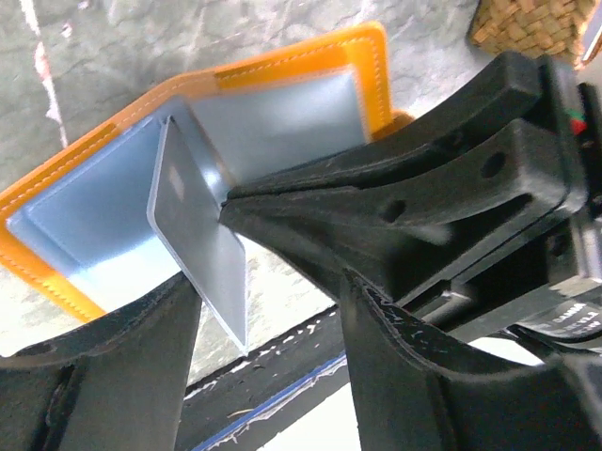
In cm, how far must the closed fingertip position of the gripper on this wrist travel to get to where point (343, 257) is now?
2.9

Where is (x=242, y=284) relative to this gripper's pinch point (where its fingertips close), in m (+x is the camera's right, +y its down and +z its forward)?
(-0.015, 0.008, 0.035)

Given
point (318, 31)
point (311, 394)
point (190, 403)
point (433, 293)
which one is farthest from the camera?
point (311, 394)

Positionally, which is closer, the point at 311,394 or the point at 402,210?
the point at 402,210

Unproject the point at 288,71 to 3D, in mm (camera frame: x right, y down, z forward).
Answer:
(-4, -51, 135)

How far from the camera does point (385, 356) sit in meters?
0.083

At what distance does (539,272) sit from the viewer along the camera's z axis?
113 millimetres

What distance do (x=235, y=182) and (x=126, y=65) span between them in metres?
0.063

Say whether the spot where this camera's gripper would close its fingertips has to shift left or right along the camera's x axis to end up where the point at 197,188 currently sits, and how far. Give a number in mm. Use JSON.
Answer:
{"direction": "left", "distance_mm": 28}

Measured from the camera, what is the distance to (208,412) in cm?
26.5

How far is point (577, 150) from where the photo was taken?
0.339ft

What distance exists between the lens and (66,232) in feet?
0.466

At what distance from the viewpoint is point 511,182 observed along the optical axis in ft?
0.321

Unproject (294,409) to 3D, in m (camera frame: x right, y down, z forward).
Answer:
(-0.005, 0.155, 0.340)

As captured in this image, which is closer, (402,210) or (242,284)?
(402,210)

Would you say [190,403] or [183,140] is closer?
[183,140]

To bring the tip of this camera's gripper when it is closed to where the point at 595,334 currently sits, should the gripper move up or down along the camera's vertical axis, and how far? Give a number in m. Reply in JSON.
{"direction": "down", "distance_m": 0.018}

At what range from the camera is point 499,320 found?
5.14 inches

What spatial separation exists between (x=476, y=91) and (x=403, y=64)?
0.370 feet

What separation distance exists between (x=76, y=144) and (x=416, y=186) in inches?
4.33

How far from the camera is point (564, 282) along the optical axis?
0.320ft

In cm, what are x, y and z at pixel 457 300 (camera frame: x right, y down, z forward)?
(5.1, 2.5, 13.5)

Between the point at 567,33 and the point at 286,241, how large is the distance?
0.611ft

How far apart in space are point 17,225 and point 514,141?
0.150m

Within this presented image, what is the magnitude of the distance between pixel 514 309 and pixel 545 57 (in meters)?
0.075

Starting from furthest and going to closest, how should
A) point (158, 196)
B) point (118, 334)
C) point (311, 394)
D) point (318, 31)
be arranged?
point (311, 394)
point (318, 31)
point (158, 196)
point (118, 334)

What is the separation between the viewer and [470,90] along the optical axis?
0.420 feet
